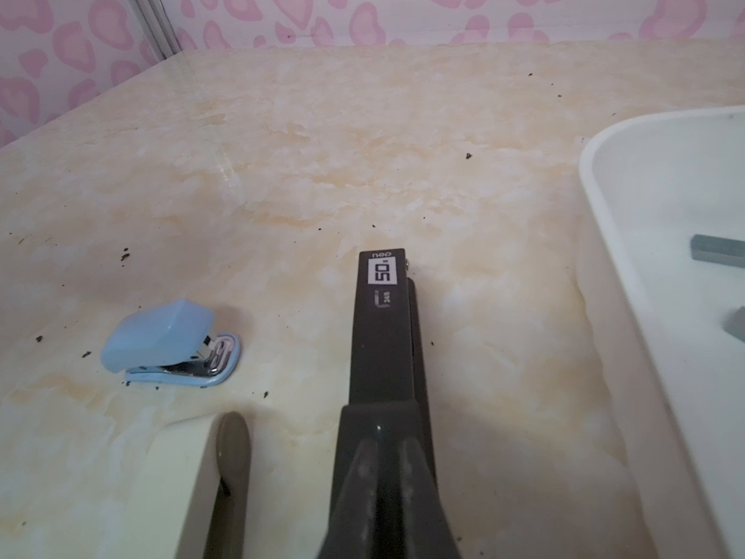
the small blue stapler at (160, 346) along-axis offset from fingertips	6.4 centimetres
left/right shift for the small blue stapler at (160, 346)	left by 9.8 centimetres
